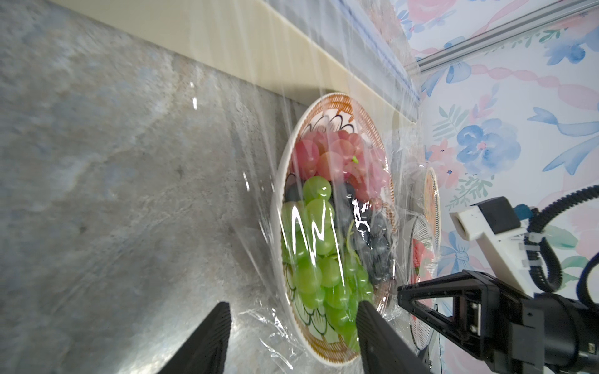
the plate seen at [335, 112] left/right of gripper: right
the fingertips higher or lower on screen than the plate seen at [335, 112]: lower
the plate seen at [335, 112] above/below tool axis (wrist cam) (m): 0.06 up
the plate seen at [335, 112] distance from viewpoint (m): 0.17
